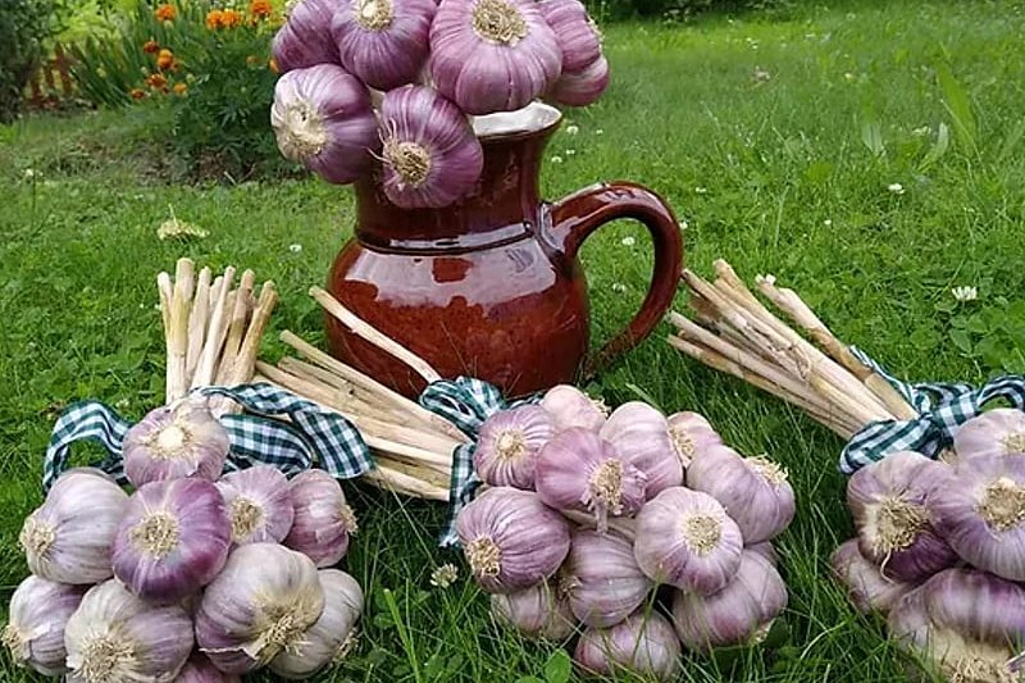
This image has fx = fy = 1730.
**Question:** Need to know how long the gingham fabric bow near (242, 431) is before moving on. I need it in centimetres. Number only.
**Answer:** 16.0

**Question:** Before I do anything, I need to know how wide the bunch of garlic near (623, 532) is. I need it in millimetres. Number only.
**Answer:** 146

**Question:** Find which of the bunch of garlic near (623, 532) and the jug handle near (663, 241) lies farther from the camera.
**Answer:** jug handle

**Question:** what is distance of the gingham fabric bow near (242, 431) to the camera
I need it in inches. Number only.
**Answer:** 34.7

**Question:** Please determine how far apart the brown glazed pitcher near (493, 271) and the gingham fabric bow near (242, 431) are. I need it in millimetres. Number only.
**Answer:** 170

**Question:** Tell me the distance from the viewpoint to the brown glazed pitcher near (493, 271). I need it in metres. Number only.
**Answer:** 0.956

